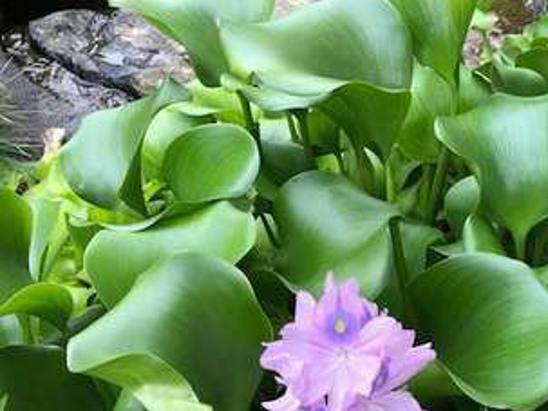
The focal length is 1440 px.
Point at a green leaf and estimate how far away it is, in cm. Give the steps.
Location: (181, 344)
Edges: (80, 332), (259, 357)
Apparent size = √((259 − 80)² + (357 − 332)²) = 181 px
Real size ≈ 11.8 cm
Distance from the camera = focal length × real size / apparent size = 1440 × 11.8 / 181 = 93.9 cm
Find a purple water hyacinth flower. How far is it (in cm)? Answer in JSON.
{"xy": [342, 393], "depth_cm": 86.8}
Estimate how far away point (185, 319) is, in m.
0.944
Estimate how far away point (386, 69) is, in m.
1.062
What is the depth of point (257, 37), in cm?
103.8
